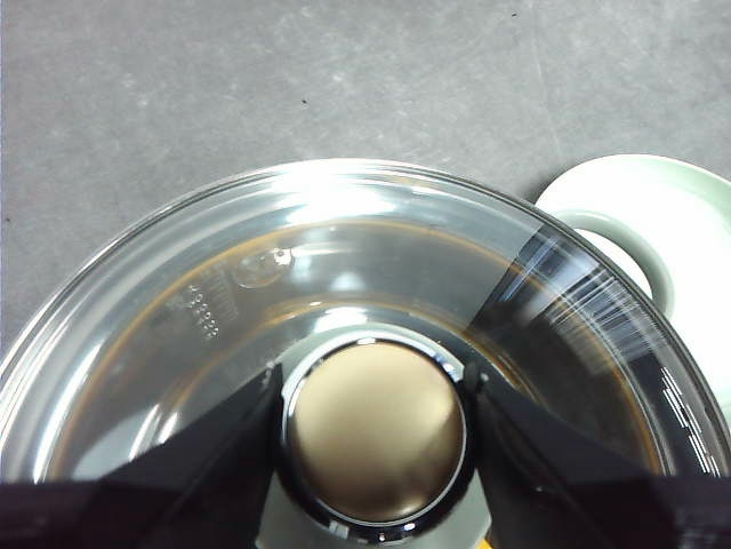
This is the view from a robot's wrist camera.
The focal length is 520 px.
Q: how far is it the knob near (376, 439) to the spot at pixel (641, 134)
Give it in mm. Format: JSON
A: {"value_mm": 420}
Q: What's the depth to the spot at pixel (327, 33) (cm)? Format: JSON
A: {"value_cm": 46.4}
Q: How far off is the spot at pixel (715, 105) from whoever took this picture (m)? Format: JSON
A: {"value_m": 0.455}
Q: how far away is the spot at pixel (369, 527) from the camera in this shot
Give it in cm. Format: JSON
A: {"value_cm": 10.6}
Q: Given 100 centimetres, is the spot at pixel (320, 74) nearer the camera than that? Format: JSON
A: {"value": true}
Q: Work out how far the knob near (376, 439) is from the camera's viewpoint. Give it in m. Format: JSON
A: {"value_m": 0.110}
